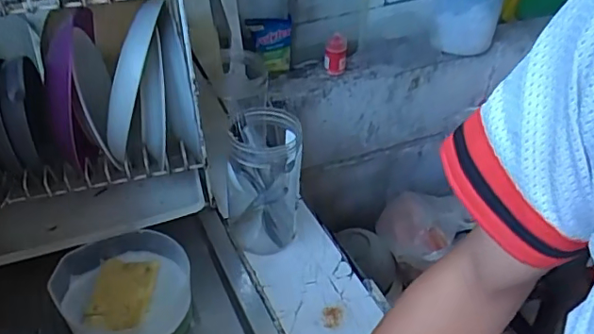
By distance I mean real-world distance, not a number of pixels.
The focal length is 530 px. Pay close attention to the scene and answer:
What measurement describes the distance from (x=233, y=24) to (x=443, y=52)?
45.6 cm

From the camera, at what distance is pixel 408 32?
1.195 meters

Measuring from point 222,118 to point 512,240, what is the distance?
60.8cm

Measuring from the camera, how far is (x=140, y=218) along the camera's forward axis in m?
0.704

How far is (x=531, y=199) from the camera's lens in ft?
1.029

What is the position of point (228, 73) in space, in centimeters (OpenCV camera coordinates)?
(-11.0, -15.0, 84.7)

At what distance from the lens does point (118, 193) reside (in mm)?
724

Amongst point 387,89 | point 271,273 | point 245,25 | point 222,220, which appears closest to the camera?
point 271,273

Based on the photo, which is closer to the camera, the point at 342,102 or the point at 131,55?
the point at 131,55

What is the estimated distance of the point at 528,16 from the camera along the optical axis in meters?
1.298

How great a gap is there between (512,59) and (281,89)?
1.851 feet

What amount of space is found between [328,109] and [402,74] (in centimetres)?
17.2

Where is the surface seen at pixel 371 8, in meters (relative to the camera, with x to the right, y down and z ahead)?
(0.156, -0.338, 1.146)

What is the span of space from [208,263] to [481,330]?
354 millimetres

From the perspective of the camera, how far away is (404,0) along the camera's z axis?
116.8 centimetres

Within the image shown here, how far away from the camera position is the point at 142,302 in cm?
58.3

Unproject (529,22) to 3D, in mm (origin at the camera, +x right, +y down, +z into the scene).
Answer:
(551, -343, 1302)

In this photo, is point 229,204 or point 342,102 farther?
point 342,102

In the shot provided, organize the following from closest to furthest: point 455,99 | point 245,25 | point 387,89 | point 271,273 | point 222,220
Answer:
1. point 271,273
2. point 222,220
3. point 245,25
4. point 387,89
5. point 455,99

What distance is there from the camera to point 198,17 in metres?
0.955

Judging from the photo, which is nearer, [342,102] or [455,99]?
[342,102]

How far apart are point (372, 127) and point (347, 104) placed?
0.116 m

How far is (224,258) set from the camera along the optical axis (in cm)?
66.9
